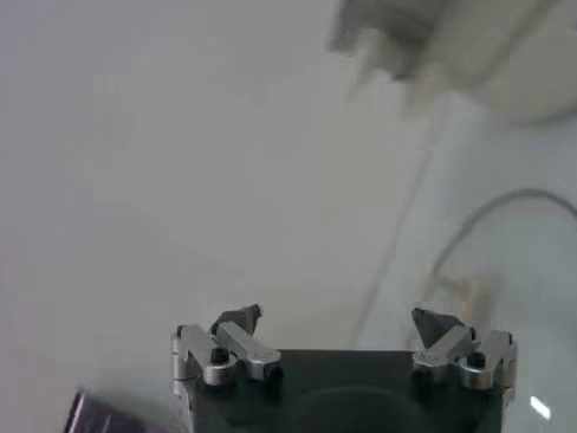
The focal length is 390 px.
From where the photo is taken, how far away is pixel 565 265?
0.907ft

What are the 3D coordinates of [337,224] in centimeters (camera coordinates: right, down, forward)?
(9.0, 1.4, 70.6)

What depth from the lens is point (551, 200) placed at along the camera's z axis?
0.315 metres

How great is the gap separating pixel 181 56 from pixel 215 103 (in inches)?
3.99

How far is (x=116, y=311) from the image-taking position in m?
0.759

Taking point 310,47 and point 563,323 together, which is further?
point 310,47

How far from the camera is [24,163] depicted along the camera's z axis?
2.469ft

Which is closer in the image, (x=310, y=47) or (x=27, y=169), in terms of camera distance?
(x=310, y=47)

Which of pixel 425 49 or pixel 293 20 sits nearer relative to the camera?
pixel 425 49

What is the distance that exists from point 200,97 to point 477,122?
0.466 m

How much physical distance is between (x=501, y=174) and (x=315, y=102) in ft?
1.235

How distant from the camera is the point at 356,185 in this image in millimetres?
698

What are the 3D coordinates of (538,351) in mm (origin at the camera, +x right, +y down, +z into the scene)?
(188, 102, 275)

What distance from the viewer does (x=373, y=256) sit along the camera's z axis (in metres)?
0.703

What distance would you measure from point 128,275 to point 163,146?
249mm

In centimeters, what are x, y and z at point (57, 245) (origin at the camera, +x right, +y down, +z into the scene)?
(-43.0, 5.4, 76.0)

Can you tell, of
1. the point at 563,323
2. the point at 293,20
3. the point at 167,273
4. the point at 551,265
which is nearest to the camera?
the point at 563,323

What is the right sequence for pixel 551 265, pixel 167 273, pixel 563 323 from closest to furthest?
pixel 563 323, pixel 551 265, pixel 167 273

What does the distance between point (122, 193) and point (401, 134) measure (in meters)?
0.518

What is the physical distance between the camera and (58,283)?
76.6cm

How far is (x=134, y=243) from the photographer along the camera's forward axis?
2.443 ft

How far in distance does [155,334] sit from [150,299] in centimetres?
6.7

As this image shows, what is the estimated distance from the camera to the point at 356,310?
714 millimetres
